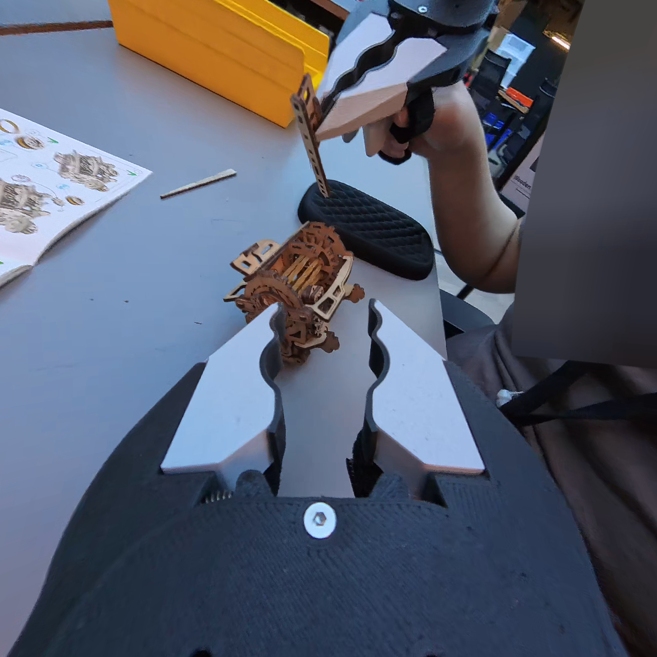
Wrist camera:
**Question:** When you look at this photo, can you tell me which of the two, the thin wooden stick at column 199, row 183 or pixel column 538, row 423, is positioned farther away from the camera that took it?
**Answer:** the thin wooden stick at column 199, row 183

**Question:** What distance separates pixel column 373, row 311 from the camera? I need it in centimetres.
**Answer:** 12.2 cm

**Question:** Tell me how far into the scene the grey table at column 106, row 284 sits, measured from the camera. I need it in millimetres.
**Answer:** 195 mm

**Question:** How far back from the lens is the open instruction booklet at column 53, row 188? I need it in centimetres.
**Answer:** 21.9 cm

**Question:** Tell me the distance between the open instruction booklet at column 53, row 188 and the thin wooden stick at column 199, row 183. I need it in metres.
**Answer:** 0.117 m

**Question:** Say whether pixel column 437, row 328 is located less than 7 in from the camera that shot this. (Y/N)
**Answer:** N

